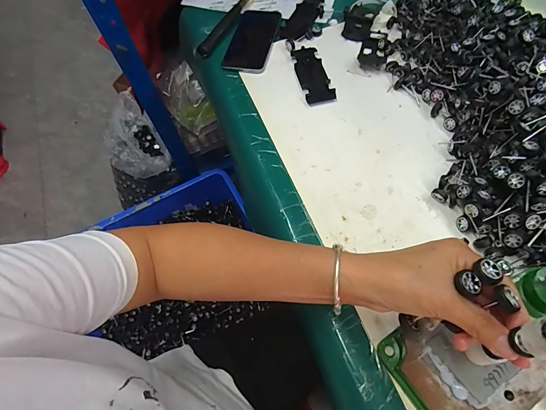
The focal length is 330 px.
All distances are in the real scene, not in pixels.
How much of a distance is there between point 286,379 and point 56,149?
1660 millimetres

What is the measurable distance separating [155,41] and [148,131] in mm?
468

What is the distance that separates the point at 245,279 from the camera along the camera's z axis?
0.303 m

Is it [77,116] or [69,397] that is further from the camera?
[77,116]

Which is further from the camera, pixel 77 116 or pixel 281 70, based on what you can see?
pixel 77 116

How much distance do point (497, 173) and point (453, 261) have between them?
7.91 inches

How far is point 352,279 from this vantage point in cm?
26.7

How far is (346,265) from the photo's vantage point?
274mm

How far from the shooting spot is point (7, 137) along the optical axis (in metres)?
1.676

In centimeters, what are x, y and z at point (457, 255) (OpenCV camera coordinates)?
(14.4, 4.0, 25.5)

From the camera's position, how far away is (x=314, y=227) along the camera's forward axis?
41.9 centimetres

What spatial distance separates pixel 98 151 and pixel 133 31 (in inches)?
31.82

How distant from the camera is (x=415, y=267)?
0.255 m

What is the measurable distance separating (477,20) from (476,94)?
0.155 meters

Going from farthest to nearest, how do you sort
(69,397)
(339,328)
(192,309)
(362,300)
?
(192,309) > (339,328) > (362,300) > (69,397)

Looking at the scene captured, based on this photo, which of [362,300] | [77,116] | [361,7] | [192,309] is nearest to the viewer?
[362,300]

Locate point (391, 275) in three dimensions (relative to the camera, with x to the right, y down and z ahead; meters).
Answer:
(0.093, 0.055, 0.257)

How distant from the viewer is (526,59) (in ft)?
1.466

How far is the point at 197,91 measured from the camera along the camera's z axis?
84.9 centimetres

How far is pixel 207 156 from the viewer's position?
1.116 metres

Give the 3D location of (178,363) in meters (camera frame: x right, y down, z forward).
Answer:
(-0.129, 0.217, 0.458)

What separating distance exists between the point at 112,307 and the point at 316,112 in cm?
38.3

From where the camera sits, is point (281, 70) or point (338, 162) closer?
point (338, 162)
